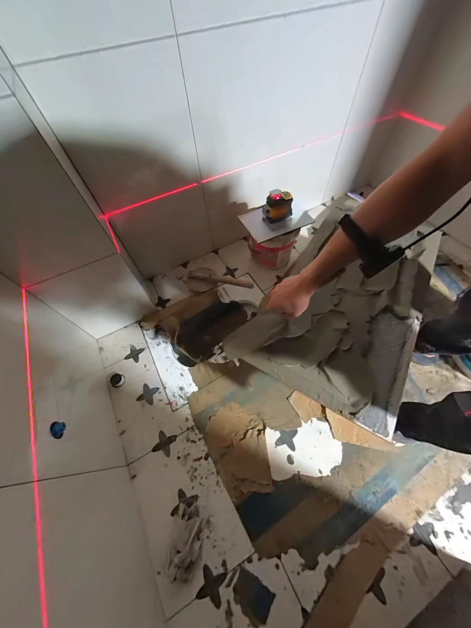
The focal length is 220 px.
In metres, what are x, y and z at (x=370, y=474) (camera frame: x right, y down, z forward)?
(0.451, 0.535, 0.741)

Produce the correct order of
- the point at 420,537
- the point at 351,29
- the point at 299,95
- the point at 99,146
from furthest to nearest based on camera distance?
the point at 99,146
the point at 299,95
the point at 351,29
the point at 420,537

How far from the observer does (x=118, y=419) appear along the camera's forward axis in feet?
2.869

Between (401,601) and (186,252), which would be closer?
(401,601)

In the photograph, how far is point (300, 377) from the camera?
1.905ft

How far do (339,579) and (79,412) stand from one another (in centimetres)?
97.2

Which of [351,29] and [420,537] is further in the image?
[351,29]

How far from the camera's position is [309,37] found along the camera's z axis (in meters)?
0.793

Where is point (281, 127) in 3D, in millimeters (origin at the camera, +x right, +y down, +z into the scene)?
(240, -971, 1160)

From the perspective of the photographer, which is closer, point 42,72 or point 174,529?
point 174,529

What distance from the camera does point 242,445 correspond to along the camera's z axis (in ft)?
2.642

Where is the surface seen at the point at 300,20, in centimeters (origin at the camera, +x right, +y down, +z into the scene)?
(21.1, -95.8, 72.6)

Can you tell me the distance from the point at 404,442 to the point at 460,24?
6.086 feet

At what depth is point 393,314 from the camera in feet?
2.142

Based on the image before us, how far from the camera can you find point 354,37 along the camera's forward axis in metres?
0.866

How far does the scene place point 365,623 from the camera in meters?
0.589

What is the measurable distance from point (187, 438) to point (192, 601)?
1.319ft

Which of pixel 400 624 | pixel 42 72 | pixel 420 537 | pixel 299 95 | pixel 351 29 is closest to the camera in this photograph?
pixel 400 624

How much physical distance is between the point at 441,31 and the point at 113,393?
2180 millimetres

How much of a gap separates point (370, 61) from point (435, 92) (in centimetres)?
60.0

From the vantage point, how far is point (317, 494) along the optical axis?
28.63 inches

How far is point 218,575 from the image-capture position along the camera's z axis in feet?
2.116

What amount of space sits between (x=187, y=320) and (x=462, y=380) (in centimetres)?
116.8
